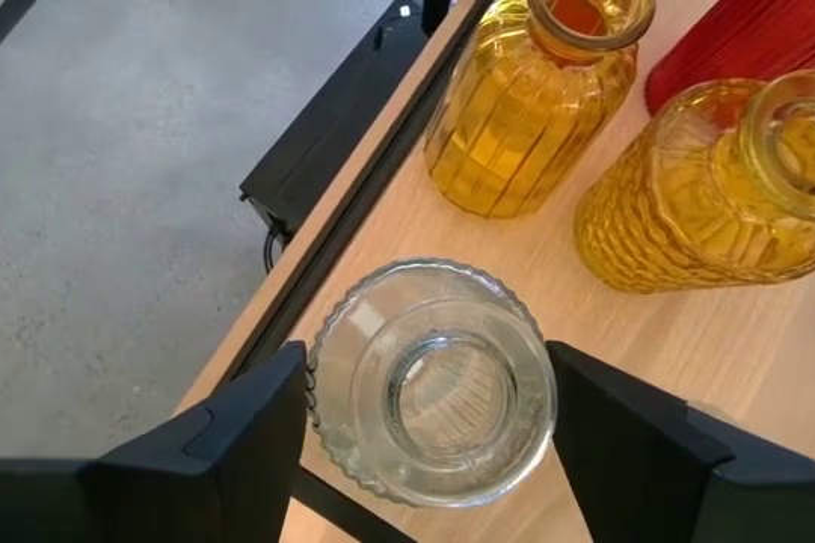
[request] I need to point straight at the ribbed red vase. How much left/right, how much up/down? Measure in m. Leave out the unit. Use signs: + is right and up.
[reply] (+0.138, +0.078)
[request] In the approach direction, what's the distance between the fingertips and the ribbed red vase? Measure in m. Leave out the unit.
[reply] 0.113
